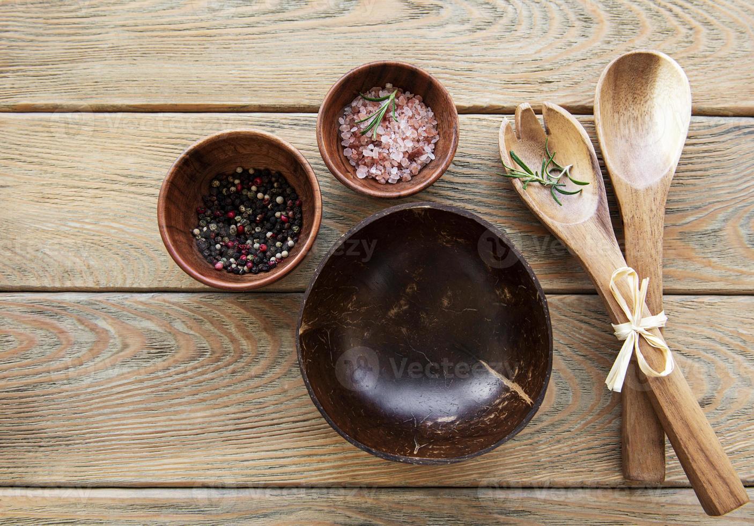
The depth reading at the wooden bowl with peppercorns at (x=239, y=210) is 364 millimeters.
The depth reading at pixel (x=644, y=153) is 364 millimeters.
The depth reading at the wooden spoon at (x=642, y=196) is 357 millimeters.
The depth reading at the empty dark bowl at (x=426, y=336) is 372 millimeters.
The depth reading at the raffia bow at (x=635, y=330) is 338 millimeters.
